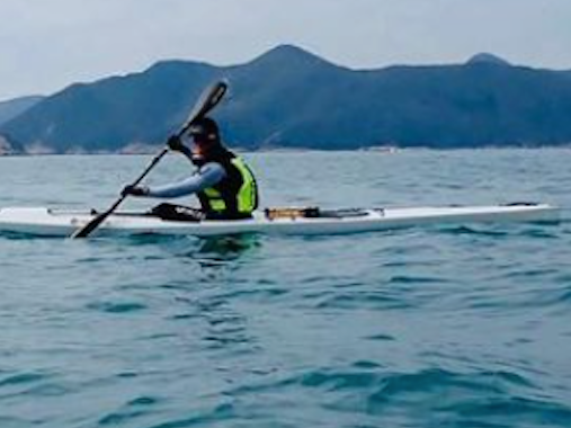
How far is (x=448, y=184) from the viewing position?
1936 inches

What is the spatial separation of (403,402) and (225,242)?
9.83 metres

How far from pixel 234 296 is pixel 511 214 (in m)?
8.94

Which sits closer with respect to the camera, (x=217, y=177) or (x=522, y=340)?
(x=522, y=340)

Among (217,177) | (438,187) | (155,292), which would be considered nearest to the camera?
(155,292)

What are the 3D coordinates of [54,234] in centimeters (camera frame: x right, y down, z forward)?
(-310, 29, 1878)

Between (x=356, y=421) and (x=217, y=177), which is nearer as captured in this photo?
(x=356, y=421)

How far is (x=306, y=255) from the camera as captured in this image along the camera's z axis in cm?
1659

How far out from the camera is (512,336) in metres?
10.8

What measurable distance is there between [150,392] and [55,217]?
1127 cm

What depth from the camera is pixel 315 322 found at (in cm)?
1134

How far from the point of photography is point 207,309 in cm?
1206

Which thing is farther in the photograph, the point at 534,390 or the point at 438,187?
the point at 438,187

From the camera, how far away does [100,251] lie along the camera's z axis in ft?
55.5

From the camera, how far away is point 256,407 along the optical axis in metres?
7.88

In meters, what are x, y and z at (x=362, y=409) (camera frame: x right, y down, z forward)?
(0.40, 1.05, 7.77)

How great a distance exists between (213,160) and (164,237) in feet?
4.11

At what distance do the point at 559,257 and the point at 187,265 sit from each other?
441cm

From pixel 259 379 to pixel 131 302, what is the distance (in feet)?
12.5

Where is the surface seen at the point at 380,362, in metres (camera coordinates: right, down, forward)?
(0.59, 0.95, 9.25)

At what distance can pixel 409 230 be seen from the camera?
19872mm

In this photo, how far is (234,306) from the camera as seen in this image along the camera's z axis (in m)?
12.2

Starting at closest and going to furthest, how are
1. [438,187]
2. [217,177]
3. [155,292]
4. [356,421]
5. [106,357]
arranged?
[356,421], [106,357], [155,292], [217,177], [438,187]
